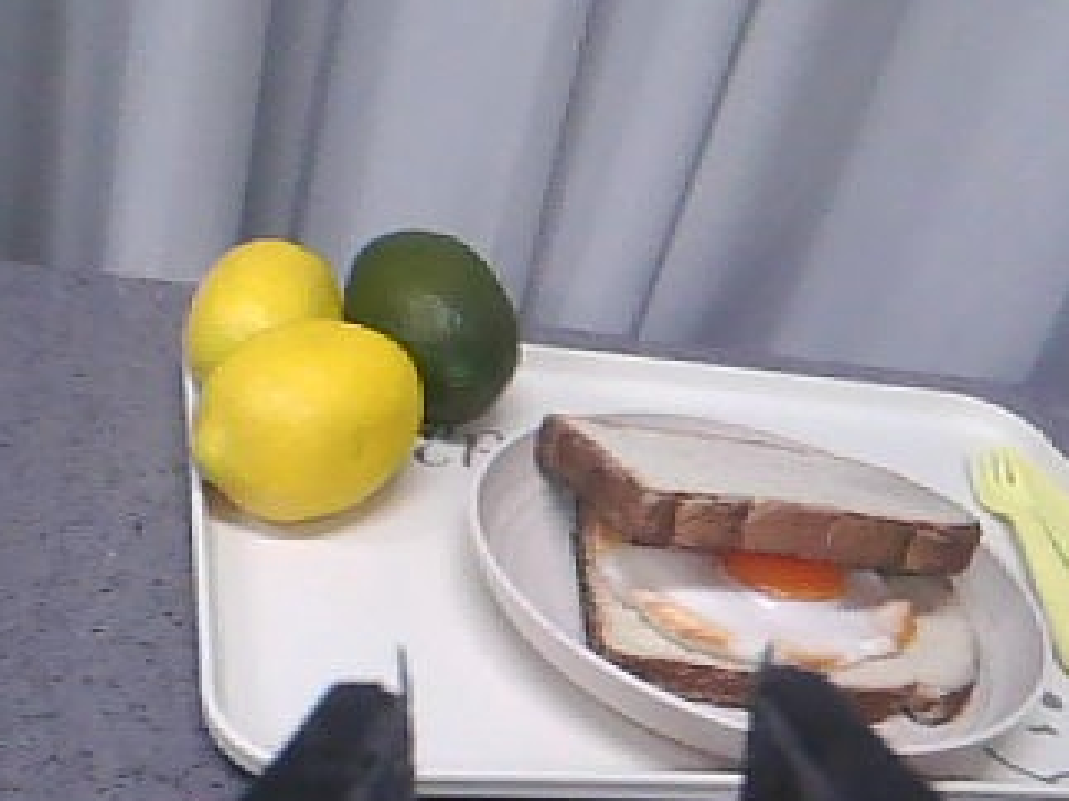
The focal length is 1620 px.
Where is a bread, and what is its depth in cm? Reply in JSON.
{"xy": [690, 488], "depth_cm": 50.2}
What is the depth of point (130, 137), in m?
0.669
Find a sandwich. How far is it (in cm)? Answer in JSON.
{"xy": [736, 547], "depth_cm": 50.7}
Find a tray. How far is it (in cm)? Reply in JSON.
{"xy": [365, 590], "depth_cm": 52.5}
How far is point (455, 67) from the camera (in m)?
0.675
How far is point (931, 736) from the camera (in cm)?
49.9
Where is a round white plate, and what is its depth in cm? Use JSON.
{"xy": [521, 521], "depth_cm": 58.2}
